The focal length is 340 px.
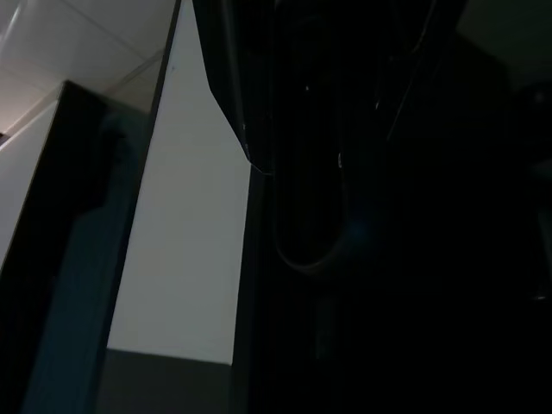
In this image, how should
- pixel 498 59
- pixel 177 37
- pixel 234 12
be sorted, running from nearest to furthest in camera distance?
pixel 234 12, pixel 177 37, pixel 498 59

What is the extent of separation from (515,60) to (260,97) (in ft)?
3.936

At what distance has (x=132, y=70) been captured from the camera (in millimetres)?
1069

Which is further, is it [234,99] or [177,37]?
[177,37]

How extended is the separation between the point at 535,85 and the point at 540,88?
0.016 metres

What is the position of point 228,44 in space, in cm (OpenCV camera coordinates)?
(-0.9, -3.0, 6.0)

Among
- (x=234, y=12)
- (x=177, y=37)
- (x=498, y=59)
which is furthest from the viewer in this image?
(x=498, y=59)

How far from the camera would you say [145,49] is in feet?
3.263

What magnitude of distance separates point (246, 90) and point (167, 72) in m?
0.738

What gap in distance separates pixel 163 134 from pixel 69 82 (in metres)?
0.759

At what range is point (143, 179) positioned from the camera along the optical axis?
0.618 m

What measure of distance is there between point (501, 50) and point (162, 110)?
3.069 feet

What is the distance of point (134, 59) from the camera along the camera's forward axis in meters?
1.030

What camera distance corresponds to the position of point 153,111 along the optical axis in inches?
27.35

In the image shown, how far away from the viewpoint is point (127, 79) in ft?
3.620

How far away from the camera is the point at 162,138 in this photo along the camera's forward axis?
0.625 metres

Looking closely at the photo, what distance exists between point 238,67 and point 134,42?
110.8 centimetres

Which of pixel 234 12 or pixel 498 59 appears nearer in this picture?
pixel 234 12

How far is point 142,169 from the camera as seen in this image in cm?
63.6

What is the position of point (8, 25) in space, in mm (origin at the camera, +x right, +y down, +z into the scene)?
(-770, -537, 953)

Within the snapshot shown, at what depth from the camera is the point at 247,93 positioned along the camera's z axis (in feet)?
0.218

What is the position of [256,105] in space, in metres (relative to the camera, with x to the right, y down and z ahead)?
(-0.004, -0.022, 0.069)
